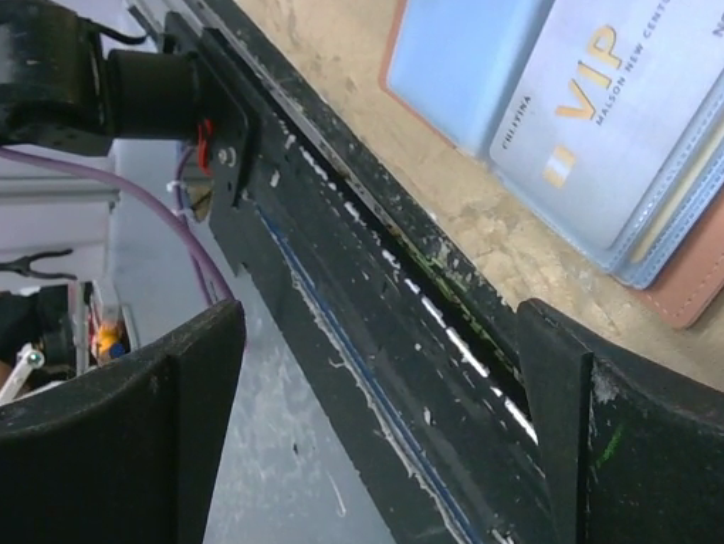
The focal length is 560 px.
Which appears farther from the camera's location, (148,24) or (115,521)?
(148,24)

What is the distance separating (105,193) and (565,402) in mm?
825

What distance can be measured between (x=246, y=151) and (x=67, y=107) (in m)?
0.105

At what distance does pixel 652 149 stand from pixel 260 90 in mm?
274

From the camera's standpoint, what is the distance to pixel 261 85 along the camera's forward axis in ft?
1.181

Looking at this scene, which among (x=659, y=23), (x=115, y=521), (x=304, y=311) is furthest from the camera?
(x=304, y=311)

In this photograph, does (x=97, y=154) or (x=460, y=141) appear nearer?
(x=460, y=141)

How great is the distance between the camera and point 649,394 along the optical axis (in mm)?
82

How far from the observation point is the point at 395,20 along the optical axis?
22.1 centimetres

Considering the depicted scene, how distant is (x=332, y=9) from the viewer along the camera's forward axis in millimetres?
274

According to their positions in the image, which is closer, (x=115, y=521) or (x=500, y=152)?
(x=115, y=521)

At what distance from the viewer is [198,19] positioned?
43.7 centimetres

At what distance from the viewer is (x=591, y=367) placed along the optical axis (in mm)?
97

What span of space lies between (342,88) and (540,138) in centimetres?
13.9

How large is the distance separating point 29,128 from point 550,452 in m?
0.340

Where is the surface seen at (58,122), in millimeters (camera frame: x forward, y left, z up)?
(334, 181, 89)

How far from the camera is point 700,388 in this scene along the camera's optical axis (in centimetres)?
8.5

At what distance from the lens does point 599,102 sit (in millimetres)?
145

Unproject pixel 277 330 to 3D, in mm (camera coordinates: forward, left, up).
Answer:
(356, 53, -36)

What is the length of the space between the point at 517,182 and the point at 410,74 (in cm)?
6.8

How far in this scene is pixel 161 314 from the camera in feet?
2.045

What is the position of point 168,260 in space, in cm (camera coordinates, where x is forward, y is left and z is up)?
(58.3, 20.0, 1.2)

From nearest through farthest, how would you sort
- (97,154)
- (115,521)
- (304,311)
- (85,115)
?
(115,521)
(304,311)
(85,115)
(97,154)
